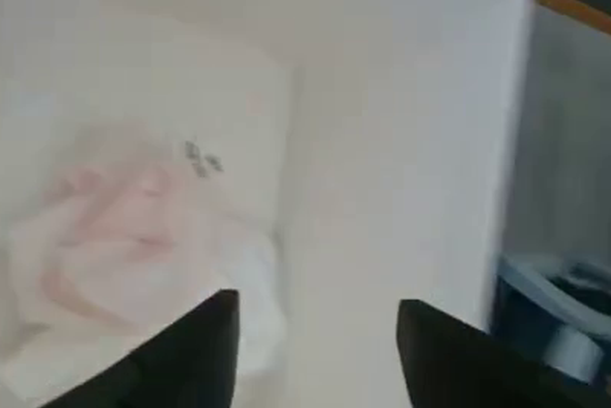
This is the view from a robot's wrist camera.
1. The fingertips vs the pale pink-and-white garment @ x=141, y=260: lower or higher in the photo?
The fingertips are lower in the photo.
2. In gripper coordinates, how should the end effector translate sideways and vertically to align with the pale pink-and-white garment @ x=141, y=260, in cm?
It's 9.5 cm left and 7.1 cm down in the gripper's frame.
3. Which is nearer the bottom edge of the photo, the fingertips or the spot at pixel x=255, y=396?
The spot at pixel x=255, y=396 is nearer the bottom of the photo than the fingertips.
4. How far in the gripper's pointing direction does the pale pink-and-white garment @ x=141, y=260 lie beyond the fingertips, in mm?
About 214 mm along the axis.
